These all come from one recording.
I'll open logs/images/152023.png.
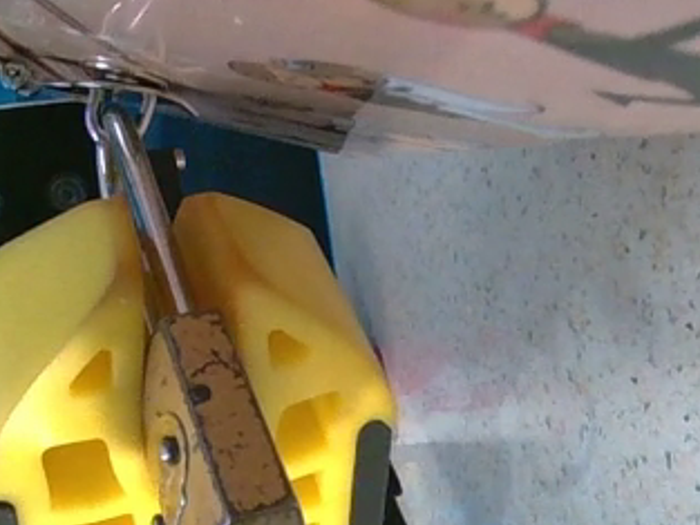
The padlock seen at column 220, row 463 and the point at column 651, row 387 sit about one hundred fifty-three millimetres from each other.
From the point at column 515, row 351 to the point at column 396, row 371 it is one hundred ninety-five millimetres.
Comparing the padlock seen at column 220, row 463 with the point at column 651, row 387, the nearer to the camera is the padlock seen at column 220, row 463.
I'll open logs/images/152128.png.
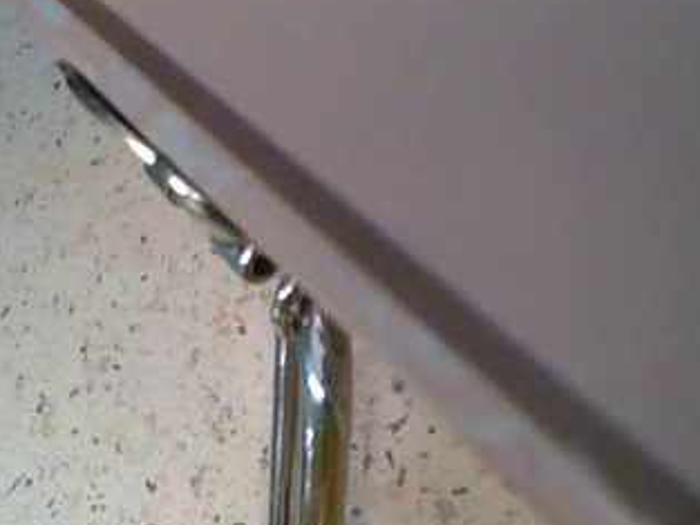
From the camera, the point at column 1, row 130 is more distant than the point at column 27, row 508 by fifty-two millimetres.
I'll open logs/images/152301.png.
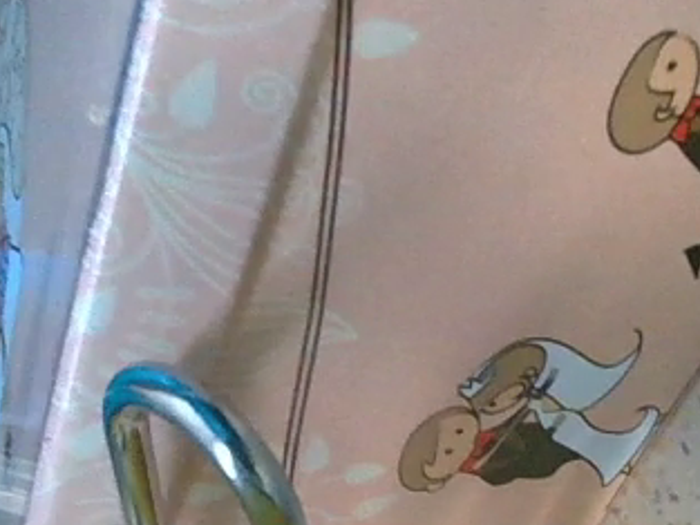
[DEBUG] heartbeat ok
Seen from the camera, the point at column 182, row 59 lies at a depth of seventy-one millimetres.
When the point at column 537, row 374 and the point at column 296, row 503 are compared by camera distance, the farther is the point at column 537, row 374.
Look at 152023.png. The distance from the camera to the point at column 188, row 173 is seven hundred thirty-four millimetres.
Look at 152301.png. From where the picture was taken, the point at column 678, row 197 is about one hundred one millimetres away.
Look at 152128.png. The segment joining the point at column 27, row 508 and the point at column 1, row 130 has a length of one hundred one millimetres.
